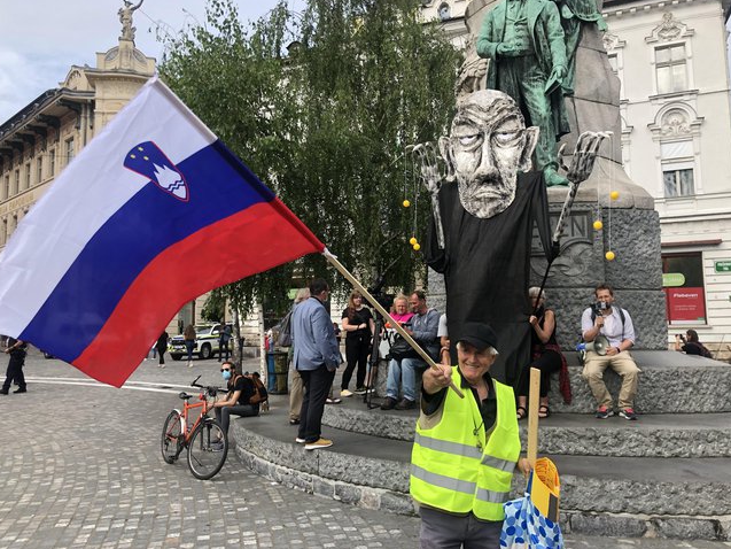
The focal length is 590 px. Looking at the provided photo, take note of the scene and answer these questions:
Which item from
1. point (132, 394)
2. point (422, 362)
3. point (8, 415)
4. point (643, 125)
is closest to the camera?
point (422, 362)

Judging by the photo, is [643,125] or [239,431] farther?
[643,125]

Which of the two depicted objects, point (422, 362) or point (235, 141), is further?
point (235, 141)

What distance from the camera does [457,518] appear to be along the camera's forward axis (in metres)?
2.79

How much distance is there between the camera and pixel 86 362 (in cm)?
336

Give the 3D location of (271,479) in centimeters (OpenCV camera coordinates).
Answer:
(-104, 227, 659)

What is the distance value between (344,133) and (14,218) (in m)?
40.9

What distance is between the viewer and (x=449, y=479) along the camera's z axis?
109 inches

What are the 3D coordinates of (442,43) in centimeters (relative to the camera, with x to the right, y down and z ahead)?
(269, -808, 2074)

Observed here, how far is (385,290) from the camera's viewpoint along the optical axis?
64.8ft

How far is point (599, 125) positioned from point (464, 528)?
7.20 m

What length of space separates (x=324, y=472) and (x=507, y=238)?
3.19 metres

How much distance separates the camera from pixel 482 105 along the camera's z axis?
7.06 meters

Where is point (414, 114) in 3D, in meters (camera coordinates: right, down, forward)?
(1.58, -5.13, 19.03)

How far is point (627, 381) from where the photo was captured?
20.4ft

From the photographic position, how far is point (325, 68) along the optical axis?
20.1 m

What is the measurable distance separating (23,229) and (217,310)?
14243 millimetres

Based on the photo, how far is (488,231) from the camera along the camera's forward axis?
680 cm

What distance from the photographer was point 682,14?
1118 inches

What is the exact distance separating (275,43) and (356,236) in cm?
735

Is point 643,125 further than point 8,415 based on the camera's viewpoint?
Yes

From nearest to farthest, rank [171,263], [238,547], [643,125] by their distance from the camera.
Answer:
[171,263] → [238,547] → [643,125]

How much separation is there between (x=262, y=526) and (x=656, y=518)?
3197 mm
